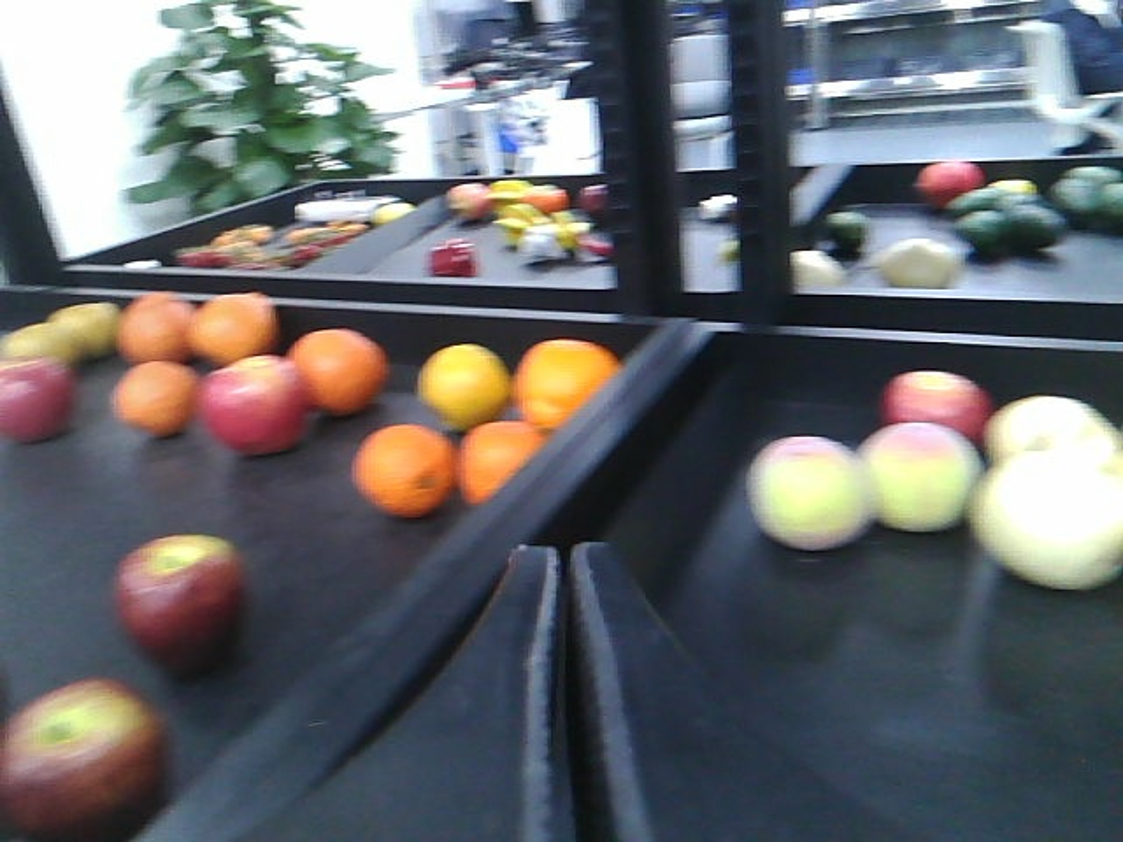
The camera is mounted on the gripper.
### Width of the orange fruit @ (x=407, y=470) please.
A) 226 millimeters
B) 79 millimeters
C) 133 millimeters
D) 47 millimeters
B)

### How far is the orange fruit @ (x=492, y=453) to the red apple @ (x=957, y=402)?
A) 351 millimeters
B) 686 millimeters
A)

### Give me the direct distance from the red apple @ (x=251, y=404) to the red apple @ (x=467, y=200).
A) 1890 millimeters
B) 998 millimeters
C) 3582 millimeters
B)

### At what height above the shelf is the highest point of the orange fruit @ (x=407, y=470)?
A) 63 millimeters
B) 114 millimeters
A)

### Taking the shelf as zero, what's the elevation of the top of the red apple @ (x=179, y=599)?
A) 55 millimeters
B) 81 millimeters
B)

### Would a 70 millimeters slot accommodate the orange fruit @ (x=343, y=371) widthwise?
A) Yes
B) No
B)

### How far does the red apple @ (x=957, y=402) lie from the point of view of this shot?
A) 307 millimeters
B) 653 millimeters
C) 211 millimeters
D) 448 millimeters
B)

